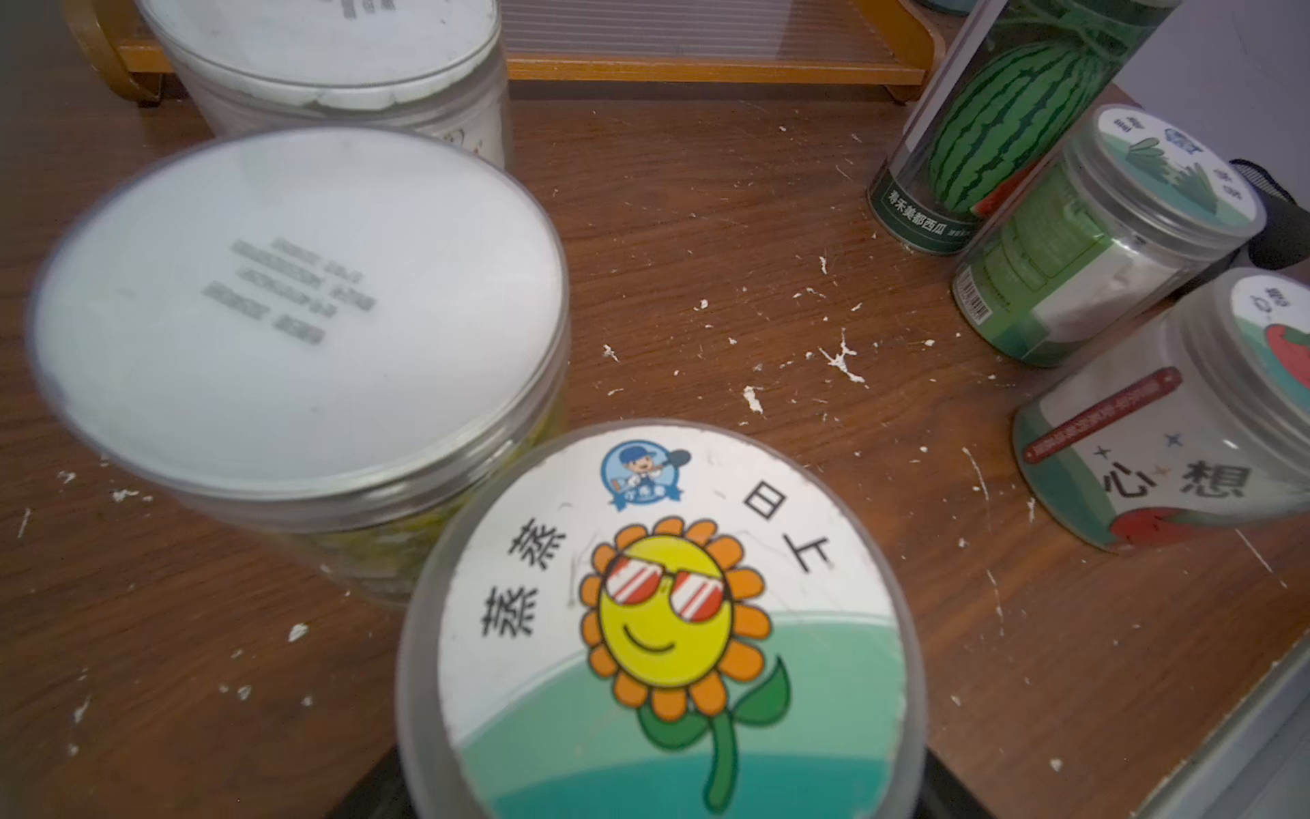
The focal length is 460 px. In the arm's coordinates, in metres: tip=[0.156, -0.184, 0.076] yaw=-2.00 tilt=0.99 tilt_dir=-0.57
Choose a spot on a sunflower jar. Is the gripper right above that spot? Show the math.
Sunflower jar: pixel (667, 624)
Going straight down, the gripper lands at: (656, 703)
Error right in the image ≈ -0.007 m (measured in the arm's xy plane; from this camera angle, the point appears right of the landing spot)
Error up in the image ≈ 0.008 m
Image right, in the arm's axes = (cos(yaw), sin(yaw)) = (cos(-2.00), sin(-2.00)) = (-0.416, -0.909)
Image up, in the arm's axes = (-sin(yaw), cos(yaw)) = (0.909, -0.416)
Move = error right × image right + error up × image up = -0.007 × (-0.416, -0.909) + 0.008 × (0.909, -0.416) = (0.010, 0.003) m
New position = tip + move = (0.156, -0.184) + (0.010, 0.003) = (0.166, -0.181) m
Distance to move = √(0.010² + 0.003²) = 0.010 m
Lined up (within 0.02 m)? 0.010 < 0.02, so yes
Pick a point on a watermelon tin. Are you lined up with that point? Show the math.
Watermelon tin: pixel (1006, 121)
Going straight down, the gripper lands at: (656, 703)
Error right in the image ≈ 0.173 m
Error up in the image ≈ 0.237 m
Image right, in the arm's axes = (cos(yaw), sin(yaw)) = (cos(-2.00), sin(-2.00)) = (-0.416, -0.909)
Image up, in the arm's axes = (-sin(yaw), cos(yaw)) = (0.909, -0.416)
Move = error right × image right + error up × image up = 0.173 × (-0.416, -0.909) + 0.237 × (0.909, -0.416) = (0.143, -0.256) m
New position = tip + move = (0.156, -0.184) + (0.143, -0.256) = (0.299, -0.440) m
Distance to move = √(0.143² + (-0.256)²) = 0.293 m
Lined up (within 0.02 m)? 0.293 ≥ 0.02, so no
